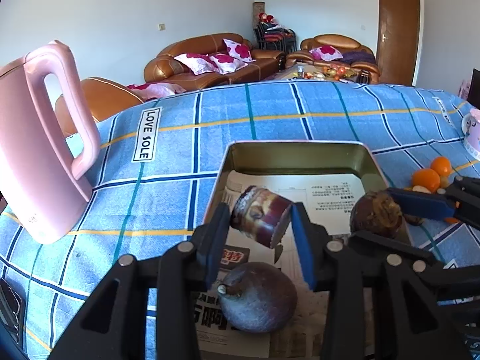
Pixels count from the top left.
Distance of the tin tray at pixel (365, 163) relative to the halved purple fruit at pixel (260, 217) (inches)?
5.8 inches.
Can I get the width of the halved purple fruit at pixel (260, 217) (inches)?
1.3 inches.
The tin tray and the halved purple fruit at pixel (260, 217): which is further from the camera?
The tin tray.
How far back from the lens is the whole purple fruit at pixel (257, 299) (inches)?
3.5 inches.
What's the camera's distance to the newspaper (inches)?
8.0 inches.
